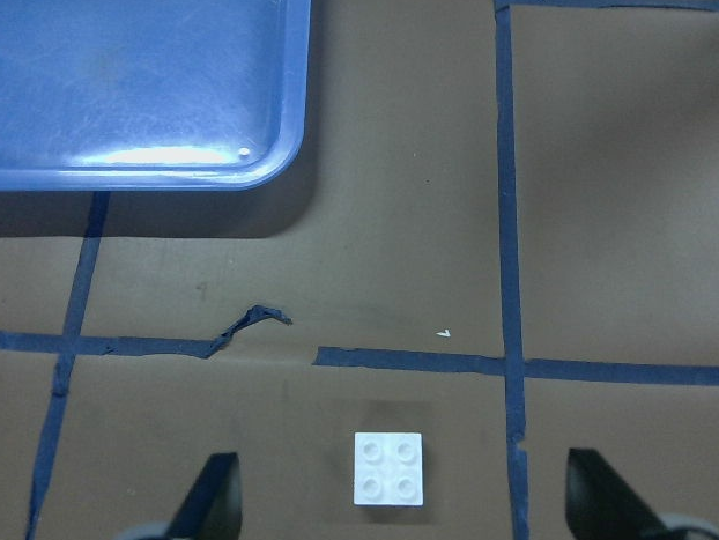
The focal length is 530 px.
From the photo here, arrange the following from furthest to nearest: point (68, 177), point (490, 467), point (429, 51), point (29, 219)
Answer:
point (429, 51), point (29, 219), point (68, 177), point (490, 467)

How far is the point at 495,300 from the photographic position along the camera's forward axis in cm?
29.0

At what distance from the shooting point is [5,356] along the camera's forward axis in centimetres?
28.8

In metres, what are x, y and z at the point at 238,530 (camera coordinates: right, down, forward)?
(-0.033, 0.071, 0.146)

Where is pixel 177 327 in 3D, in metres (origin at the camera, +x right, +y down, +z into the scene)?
(-0.098, 0.031, 0.290)

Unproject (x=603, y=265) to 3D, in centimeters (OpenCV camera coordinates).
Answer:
(13.5, -0.3, 29.4)

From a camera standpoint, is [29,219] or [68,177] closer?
[68,177]

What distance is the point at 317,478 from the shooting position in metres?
0.265

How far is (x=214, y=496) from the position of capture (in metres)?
0.122

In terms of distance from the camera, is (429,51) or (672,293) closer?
(672,293)

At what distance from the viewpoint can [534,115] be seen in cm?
32.6

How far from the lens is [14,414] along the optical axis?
0.915 ft

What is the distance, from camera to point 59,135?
32.9cm

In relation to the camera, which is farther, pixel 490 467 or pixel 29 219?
pixel 29 219

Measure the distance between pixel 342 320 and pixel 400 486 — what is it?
0.290ft

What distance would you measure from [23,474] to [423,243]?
239mm

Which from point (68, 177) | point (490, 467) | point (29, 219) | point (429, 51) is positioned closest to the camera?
point (490, 467)

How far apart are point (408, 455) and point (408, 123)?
0.193 m

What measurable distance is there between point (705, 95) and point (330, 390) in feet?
0.949

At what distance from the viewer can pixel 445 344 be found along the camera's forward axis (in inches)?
11.14

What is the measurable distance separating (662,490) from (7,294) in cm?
35.9

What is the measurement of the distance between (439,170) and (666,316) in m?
0.147

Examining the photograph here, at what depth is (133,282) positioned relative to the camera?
0.299 m
